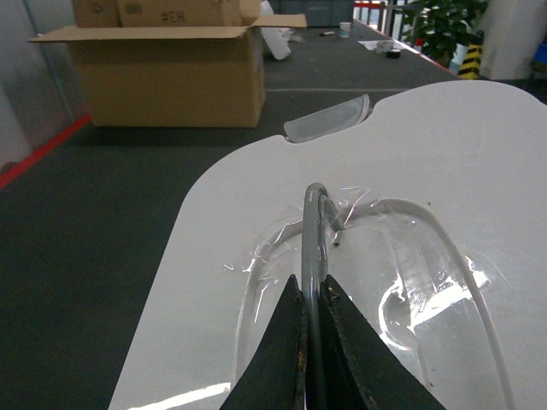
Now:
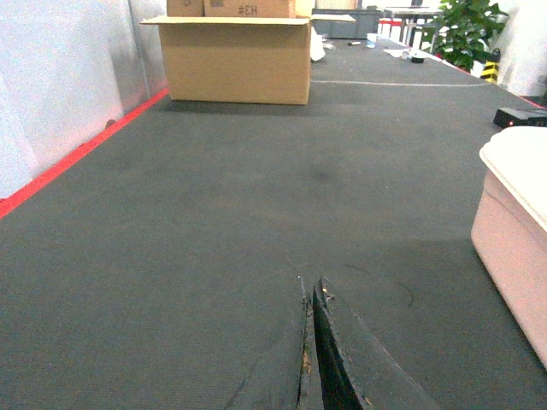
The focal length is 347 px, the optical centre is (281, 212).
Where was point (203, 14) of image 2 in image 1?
[119, 23]
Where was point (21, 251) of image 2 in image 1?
out of view
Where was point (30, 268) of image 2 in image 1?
out of view
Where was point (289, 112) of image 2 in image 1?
[232, 140]
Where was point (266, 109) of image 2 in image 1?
[205, 137]
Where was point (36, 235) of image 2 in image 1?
out of view
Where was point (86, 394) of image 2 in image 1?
out of view
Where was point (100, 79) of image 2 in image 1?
out of view
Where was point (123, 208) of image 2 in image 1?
out of view
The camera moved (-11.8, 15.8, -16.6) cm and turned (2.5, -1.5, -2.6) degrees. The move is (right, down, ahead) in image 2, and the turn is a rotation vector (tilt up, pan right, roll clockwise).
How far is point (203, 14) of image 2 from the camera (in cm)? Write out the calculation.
Match in image 1: (119, 23)
Lens distortion: small
Corrected for the turn = (119, 23) rotated by (-2.5, 1.5, 2.6) degrees = (141, 38)
Disparity in x = 141 - 203 = -62 px
Pixels from centre = 141 - 281 = -140 px
Depth = (focal length * move right - pixels from centre * move ahead) / disparity = (347 * (-11.8) - (-140) * (-16.6)) / (-62) = (-4094.6 - 2324) / (-62) = -6418.6 / (-62) = 103.5 cm
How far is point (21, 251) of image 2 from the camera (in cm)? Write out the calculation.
Match in image 1: out of view, so can't triangulate
Depth ≈ 49.3 cm
